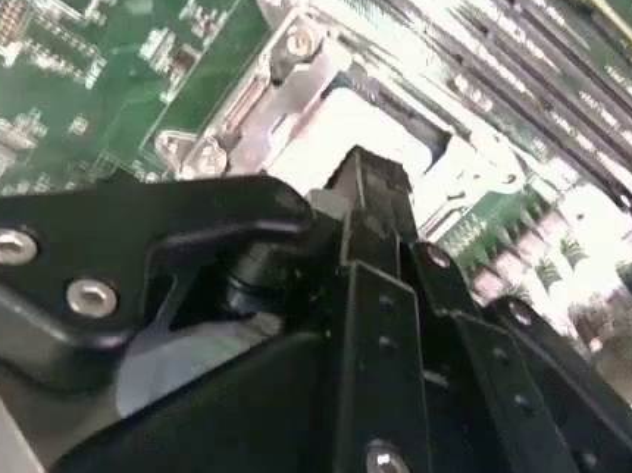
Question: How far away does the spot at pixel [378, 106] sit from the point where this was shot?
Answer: about 17.3 cm

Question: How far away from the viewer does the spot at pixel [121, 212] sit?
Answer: about 9.0 cm

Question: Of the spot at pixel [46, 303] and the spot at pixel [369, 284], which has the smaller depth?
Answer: the spot at pixel [46, 303]

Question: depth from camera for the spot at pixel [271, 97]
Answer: about 16.9 cm

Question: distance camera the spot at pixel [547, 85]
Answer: about 17.2 cm

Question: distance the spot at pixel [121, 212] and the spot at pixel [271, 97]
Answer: about 8.9 cm

